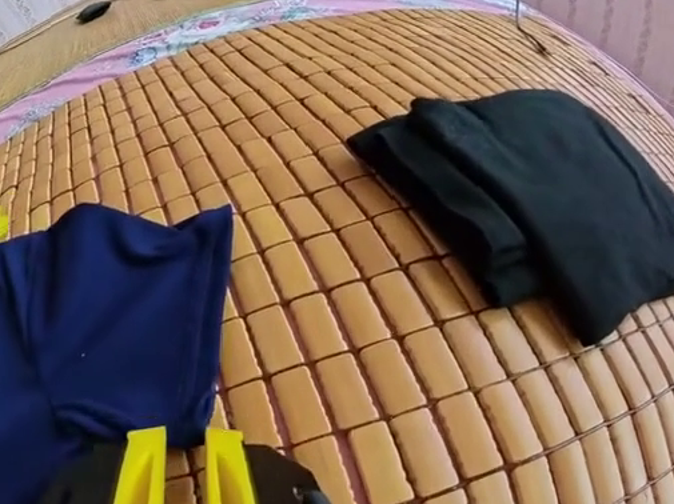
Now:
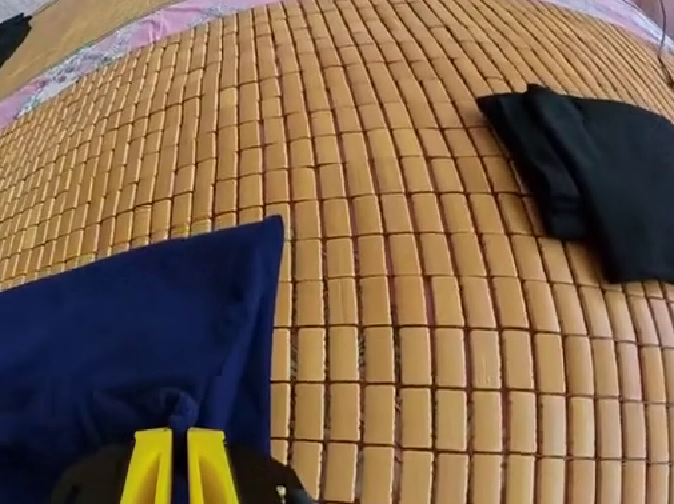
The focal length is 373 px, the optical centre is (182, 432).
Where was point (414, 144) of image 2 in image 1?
[278, 226]
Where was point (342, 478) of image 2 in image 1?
out of view
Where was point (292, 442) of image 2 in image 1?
out of view
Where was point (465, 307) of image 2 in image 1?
[407, 465]
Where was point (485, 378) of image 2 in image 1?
out of view
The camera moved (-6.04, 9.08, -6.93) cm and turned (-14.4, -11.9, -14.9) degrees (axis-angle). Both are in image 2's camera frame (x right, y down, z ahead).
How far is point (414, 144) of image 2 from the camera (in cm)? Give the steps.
Match in image 1: (278, 226)
Lens distortion: too large to triangulate
Depth by eye ≈ 21.6 cm
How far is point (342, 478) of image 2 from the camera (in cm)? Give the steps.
Match in image 1: out of view, so can't triangulate
Depth by eye ≈ 22.3 cm
